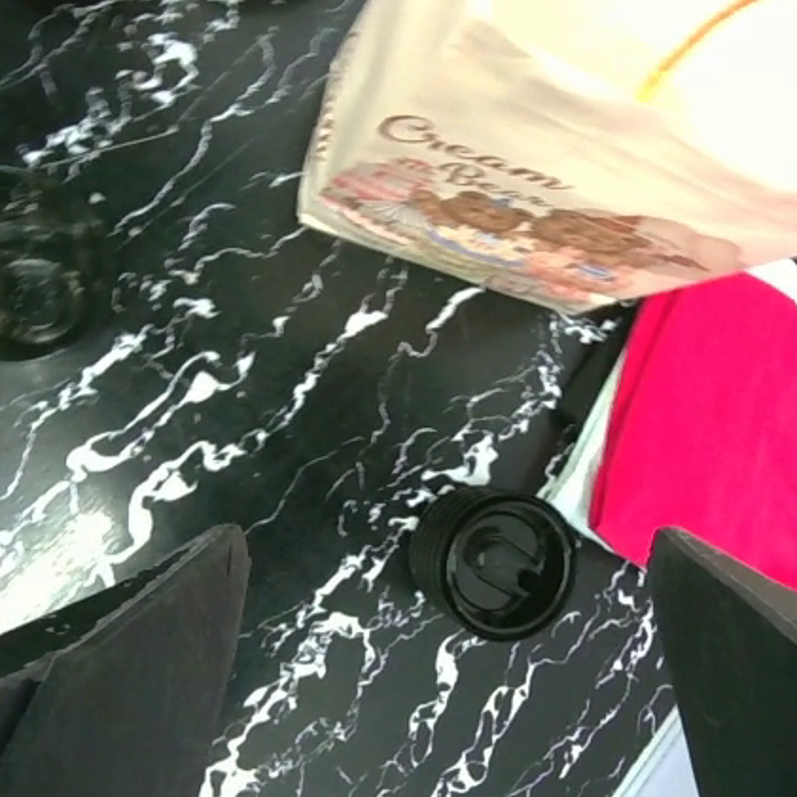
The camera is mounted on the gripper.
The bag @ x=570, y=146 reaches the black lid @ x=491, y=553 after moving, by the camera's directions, 23 millimetres left, 183 millimetres down and 165 millimetres forward.
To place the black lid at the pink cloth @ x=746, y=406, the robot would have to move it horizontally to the right in the image.
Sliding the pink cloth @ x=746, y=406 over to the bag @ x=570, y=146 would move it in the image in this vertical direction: up.
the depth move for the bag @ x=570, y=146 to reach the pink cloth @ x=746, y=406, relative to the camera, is farther
